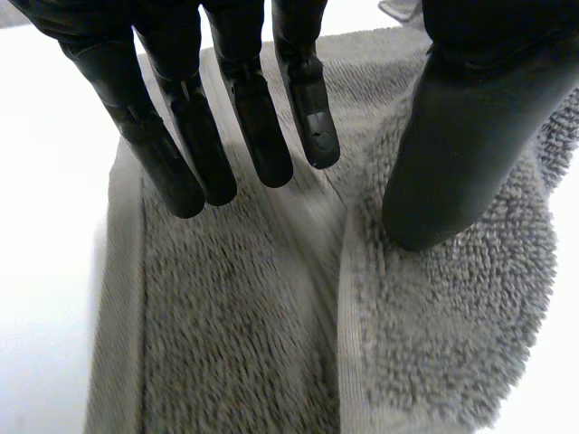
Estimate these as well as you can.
**Question:** What's the camera's distance to the point at x=18, y=35? Reply in plain English.
**Answer:** Its depth is about 18.2 inches.

